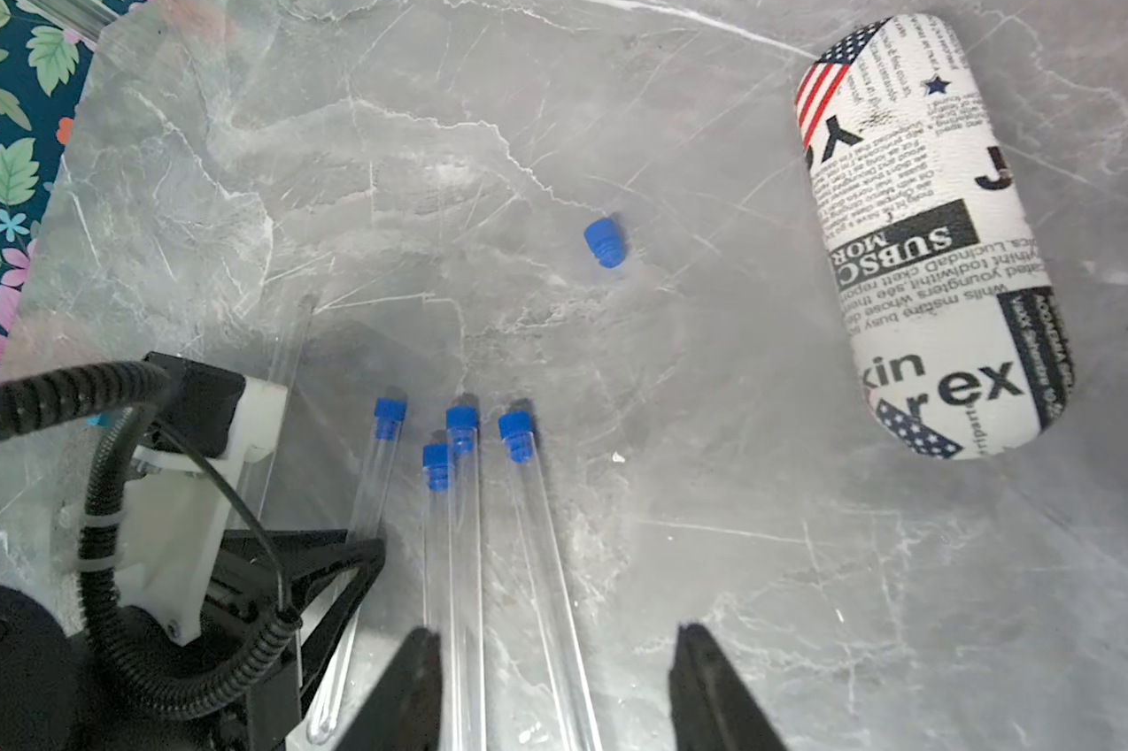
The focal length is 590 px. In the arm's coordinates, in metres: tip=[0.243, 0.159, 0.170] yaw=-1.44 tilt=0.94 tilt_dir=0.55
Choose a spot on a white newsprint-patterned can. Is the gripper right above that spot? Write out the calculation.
White newsprint-patterned can: at (930, 233)
Going straight down, the gripper lands at: (747, 605)
Offset right in the image ≈ 0.079 m
Offset up in the image ≈ 0.110 m
Image right, in the arm's axes = (cos(yaw), sin(yaw)) = (cos(-1.44), sin(-1.44)) = (0.130, -0.991)
Image up, in the arm's axes = (-sin(yaw), cos(yaw)) = (0.991, 0.130)
Move = offset right × image right + offset up × image up = 0.079 × (0.130, -0.991) + 0.110 × (0.991, 0.130) = (0.119, -0.064) m
Goal = tip + move = (0.243, 0.159) + (0.119, -0.064) = (0.362, 0.095) m
Length of the move = √(0.119² + (-0.064)²) = 0.135 m
Lined up (within 0.02 m)? 0.135 ≥ 0.02, so no
